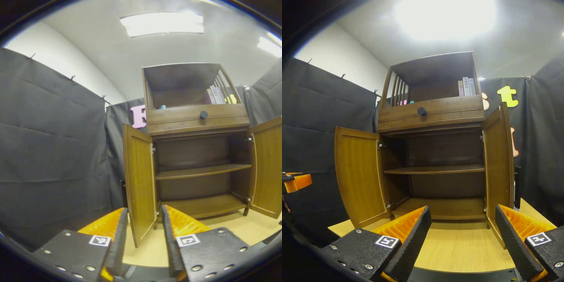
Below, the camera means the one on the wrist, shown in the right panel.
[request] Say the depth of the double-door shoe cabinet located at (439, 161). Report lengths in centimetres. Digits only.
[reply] 83.8
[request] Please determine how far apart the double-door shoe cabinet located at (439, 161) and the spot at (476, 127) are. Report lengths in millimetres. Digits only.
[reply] 389
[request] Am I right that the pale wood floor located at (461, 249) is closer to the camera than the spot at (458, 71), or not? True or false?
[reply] true
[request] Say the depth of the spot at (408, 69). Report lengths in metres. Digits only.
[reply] 0.816
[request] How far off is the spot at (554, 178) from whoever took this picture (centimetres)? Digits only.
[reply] 52.8
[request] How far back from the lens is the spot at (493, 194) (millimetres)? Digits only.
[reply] 377
